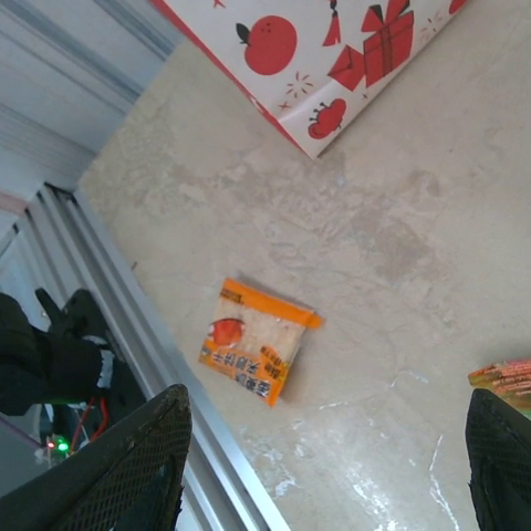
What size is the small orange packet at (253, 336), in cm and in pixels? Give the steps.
Real size ≈ 7.4 cm
Edge pixels: (229, 377), (277, 296)
Size in the image = √((277 − 229)² + (377 − 296)²) = 94 px
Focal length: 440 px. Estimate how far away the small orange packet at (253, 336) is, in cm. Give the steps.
Depth = focal length × real size / size in the image = 440 × 7.4 / 94 = 34.6 cm
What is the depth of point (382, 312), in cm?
31.6
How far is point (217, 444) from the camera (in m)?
0.355
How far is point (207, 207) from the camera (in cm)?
43.4
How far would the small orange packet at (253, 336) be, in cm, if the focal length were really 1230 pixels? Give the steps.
Depth = focal length × real size / size in the image = 1230 × 7.4 / 94 = 96.8 cm
